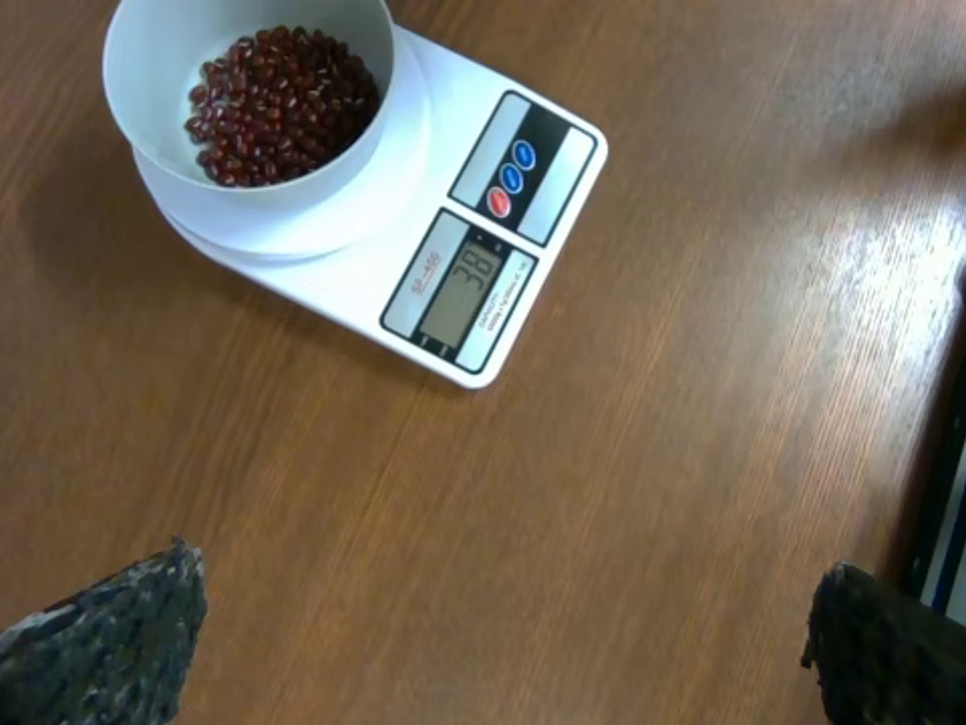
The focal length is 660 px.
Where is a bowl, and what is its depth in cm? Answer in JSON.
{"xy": [170, 33], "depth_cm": 29.0}
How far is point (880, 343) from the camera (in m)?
0.35
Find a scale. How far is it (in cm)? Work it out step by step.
Position in the image: (417, 258)
Endpoints: (320, 312), (451, 51)
Apparent size = √((451 - 320)² + (312 - 51)²) = 292 px
Physical size ≈ 15.3 cm
Depth = focal length · physical size / apparent size = 660 · 15.3 / 292 = 34.6 cm
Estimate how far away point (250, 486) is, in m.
0.32
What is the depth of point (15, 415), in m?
0.32
